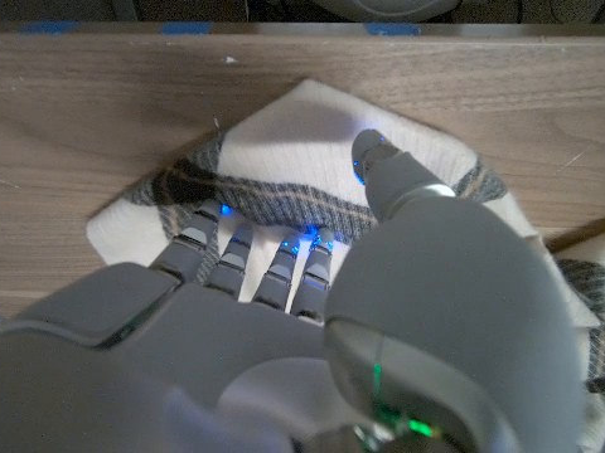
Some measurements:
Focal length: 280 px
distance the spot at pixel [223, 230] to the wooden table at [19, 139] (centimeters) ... 12.8
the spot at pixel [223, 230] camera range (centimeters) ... 18.2
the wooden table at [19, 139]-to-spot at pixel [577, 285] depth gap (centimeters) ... 7.2
